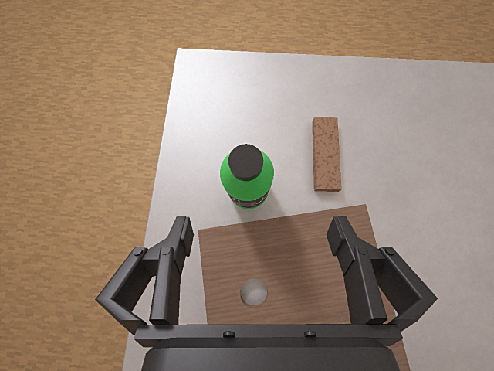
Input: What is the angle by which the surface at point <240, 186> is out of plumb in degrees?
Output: 31°
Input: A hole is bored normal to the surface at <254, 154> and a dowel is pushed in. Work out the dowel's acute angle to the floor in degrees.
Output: 90°
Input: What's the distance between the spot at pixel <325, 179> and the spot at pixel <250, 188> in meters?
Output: 0.131 meters
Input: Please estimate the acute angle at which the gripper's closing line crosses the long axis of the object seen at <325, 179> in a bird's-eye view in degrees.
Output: 88°
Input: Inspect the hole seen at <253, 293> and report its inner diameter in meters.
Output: 0.033 meters
